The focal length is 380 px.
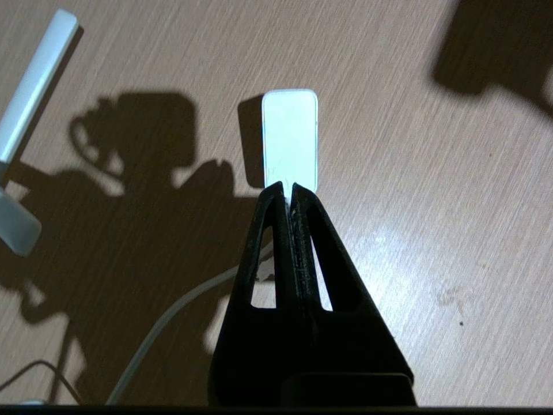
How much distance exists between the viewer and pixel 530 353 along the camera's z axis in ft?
0.764

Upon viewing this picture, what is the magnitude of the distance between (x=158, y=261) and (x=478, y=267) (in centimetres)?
20.0

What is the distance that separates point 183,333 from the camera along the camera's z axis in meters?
0.237

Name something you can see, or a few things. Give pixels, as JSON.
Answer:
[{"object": "adapter", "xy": [288, 139]}]

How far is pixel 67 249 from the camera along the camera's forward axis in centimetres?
23.9

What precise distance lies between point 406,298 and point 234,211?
0.120m

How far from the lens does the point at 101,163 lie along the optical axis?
0.239m

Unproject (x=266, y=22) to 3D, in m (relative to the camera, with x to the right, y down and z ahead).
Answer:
(-0.007, -0.118, 0.240)

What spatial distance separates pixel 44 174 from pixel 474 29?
289 millimetres

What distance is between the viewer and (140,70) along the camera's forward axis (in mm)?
240

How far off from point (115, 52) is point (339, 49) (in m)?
0.145

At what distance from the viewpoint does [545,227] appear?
23.5cm

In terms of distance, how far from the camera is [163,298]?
0.779 ft

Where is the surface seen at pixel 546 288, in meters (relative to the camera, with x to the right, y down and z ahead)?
(0.163, 0.049, 0.234)

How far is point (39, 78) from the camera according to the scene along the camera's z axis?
0.218 meters
